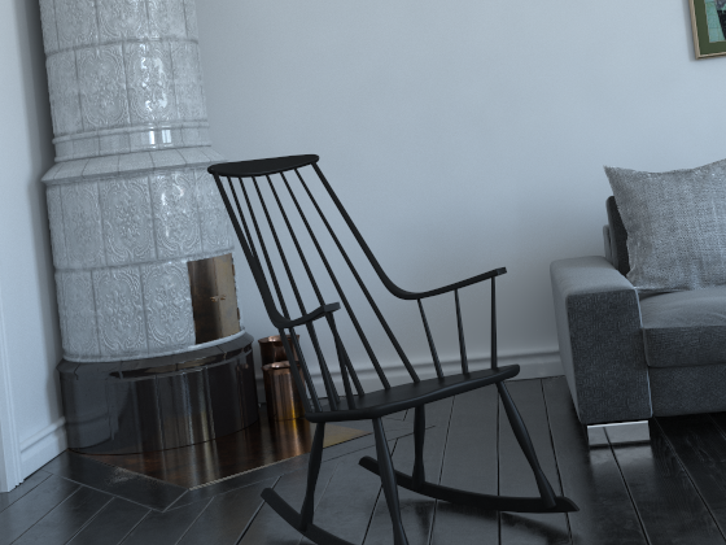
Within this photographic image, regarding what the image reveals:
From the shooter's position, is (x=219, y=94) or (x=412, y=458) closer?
(x=412, y=458)

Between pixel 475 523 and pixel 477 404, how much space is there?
1.38m

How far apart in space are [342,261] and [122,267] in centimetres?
99

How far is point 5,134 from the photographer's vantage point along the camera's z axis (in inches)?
164

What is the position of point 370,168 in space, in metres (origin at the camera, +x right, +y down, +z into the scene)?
(0.03, -0.44, 4.75)

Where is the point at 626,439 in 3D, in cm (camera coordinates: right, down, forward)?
(81, 51, 361)

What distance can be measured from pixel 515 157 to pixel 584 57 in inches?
19.5

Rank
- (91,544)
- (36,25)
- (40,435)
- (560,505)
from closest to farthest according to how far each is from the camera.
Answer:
(560,505) < (91,544) < (40,435) < (36,25)

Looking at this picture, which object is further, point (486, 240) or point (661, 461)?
point (486, 240)

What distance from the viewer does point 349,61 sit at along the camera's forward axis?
4.71 metres

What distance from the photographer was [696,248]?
3922 millimetres

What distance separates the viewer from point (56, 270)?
4420 millimetres

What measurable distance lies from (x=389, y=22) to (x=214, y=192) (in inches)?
40.9

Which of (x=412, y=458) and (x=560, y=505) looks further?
(x=412, y=458)

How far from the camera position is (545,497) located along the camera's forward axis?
2975mm

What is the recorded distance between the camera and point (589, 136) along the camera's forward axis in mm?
4630

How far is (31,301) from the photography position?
429 cm

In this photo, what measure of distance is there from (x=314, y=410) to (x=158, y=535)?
2.05ft

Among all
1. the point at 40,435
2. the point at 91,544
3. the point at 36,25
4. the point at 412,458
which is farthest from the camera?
the point at 36,25

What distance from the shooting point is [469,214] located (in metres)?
4.72

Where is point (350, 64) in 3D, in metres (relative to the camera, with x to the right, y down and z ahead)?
(-0.05, -0.87, 4.71)

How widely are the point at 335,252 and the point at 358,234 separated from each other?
1.46 metres

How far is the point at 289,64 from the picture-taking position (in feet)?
15.5
